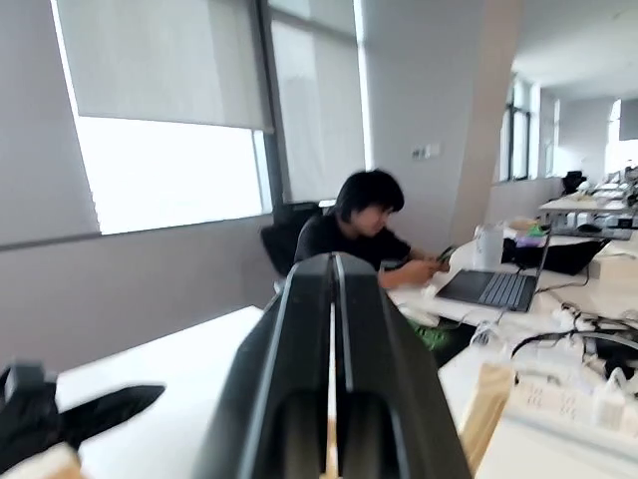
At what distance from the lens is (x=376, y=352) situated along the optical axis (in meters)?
0.062

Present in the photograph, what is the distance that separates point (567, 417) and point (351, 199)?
2.879 ft

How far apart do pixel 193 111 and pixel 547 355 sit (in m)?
1.948

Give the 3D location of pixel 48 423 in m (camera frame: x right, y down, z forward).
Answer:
(-0.203, 0.125, 0.219)

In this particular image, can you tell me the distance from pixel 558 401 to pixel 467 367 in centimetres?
15.9

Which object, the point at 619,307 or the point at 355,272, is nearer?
the point at 355,272

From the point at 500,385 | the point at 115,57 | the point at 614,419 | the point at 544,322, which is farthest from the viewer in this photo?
the point at 115,57

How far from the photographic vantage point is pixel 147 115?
1590 millimetres

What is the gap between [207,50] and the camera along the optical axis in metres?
1.768

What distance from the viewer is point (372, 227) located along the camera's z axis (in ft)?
3.806

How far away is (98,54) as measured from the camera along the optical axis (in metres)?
1.420

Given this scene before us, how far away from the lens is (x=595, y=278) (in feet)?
3.274

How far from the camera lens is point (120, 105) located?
150.3cm

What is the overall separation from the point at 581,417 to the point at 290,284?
1.790 feet

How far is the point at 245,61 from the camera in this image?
1939 mm

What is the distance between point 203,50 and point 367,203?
145.5 centimetres

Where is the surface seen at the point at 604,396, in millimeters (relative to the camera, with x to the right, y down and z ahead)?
(364, 188, 389)

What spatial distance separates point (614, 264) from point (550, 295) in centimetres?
29.3

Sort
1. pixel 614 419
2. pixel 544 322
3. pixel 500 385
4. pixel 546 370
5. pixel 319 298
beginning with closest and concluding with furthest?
pixel 319 298 → pixel 500 385 → pixel 614 419 → pixel 546 370 → pixel 544 322

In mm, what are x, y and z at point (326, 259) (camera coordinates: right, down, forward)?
(0, 2, 89)

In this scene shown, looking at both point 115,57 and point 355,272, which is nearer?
point 355,272

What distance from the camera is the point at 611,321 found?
0.706 m

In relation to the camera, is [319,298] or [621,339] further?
[621,339]
